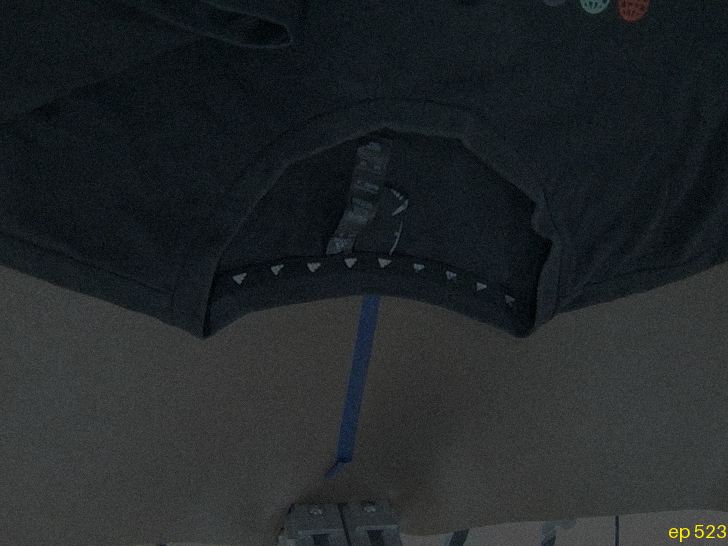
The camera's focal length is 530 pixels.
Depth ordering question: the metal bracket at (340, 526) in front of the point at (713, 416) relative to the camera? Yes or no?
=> yes
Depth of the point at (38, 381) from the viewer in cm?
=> approximately 26.0 cm
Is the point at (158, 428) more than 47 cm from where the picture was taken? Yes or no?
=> no
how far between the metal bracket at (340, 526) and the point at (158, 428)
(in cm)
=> approximately 11.7 cm
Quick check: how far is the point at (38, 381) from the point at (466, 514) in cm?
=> approximately 27.4 cm
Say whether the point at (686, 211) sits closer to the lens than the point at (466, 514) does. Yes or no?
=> yes
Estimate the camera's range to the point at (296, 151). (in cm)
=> approximately 24.4 cm
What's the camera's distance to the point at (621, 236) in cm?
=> approximately 30.8 cm
